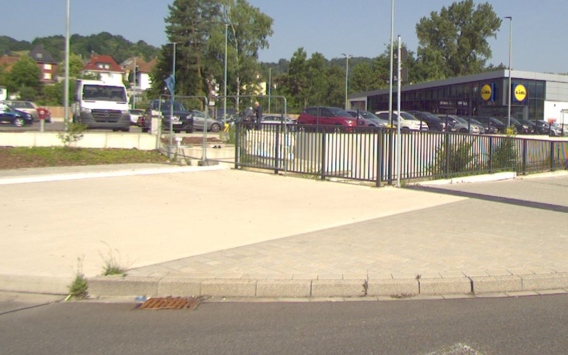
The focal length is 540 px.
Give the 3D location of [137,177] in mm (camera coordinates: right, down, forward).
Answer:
(-3340, -43, 13207)

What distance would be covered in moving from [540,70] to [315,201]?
184 ft

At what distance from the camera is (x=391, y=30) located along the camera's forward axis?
25.7 metres

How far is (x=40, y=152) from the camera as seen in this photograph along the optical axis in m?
17.1

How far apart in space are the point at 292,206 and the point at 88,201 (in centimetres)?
344

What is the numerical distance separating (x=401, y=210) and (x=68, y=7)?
18067mm

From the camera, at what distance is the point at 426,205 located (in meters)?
9.18

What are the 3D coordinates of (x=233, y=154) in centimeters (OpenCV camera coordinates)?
(-170, -80, 1920)

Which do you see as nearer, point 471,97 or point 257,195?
point 257,195

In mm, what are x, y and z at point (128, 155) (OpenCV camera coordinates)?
(-4878, -737, 18122)

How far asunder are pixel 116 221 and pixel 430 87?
64.5 metres

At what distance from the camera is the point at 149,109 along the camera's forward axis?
1908 centimetres

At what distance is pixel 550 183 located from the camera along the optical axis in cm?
1434

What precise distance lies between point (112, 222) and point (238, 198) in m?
2.51

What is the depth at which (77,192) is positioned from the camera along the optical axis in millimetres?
10756

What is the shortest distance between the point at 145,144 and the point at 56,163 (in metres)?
3.55

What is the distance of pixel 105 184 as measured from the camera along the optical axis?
11866 millimetres

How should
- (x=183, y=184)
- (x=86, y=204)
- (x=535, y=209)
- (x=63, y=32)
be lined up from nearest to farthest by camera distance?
1. (x=535, y=209)
2. (x=86, y=204)
3. (x=183, y=184)
4. (x=63, y=32)

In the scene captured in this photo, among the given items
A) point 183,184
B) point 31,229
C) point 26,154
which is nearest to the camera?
point 31,229

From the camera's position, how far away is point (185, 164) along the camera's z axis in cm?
1789

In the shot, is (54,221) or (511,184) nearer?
(54,221)

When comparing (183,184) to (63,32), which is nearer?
(183,184)

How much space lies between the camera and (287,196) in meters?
10.2
